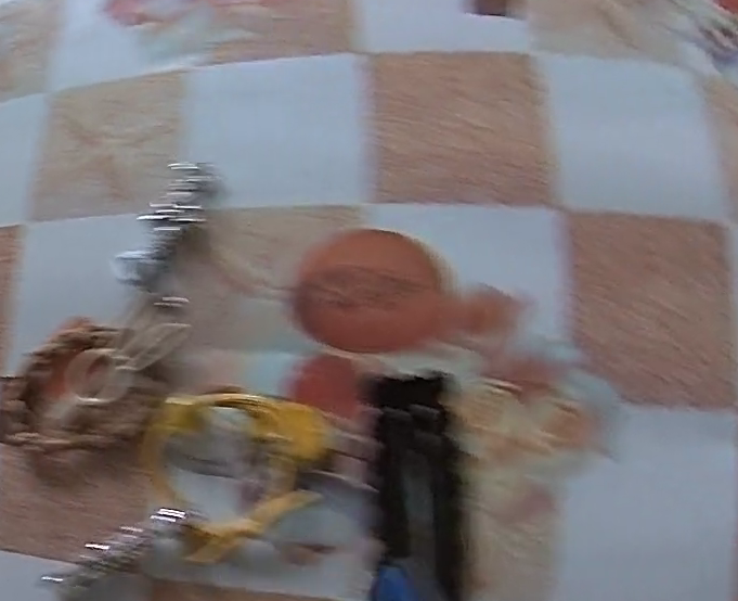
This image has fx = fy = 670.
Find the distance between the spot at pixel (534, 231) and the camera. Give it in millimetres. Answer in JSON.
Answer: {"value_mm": 223}
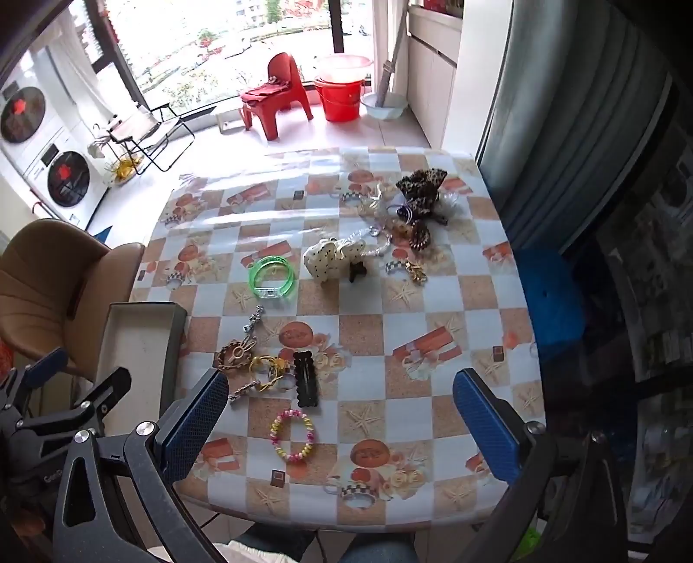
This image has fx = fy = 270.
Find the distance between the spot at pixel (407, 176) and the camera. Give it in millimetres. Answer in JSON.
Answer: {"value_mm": 464}
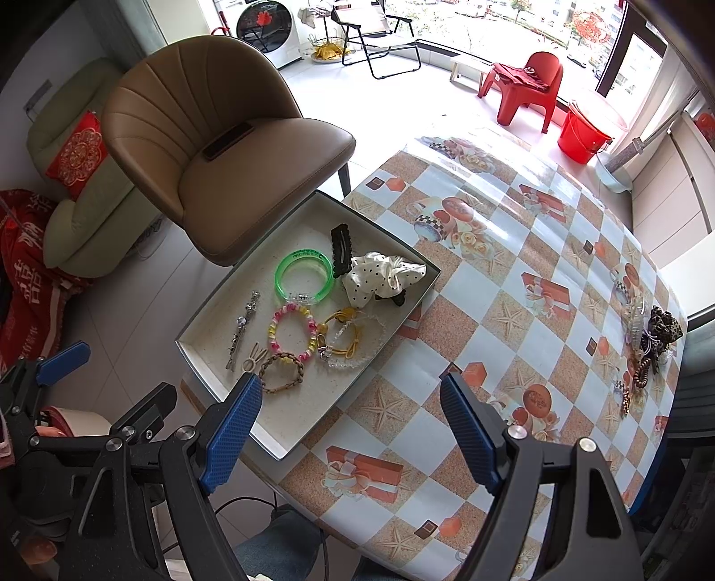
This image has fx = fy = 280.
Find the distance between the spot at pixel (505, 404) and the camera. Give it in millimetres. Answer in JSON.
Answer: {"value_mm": 296}
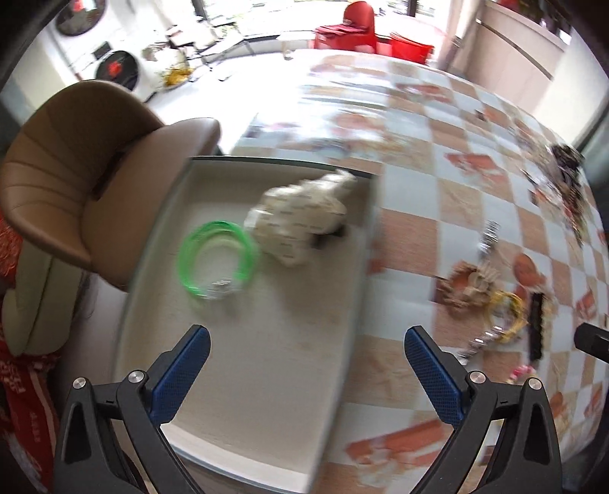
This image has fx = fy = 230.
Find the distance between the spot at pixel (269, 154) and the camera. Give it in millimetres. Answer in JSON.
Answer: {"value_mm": 271}
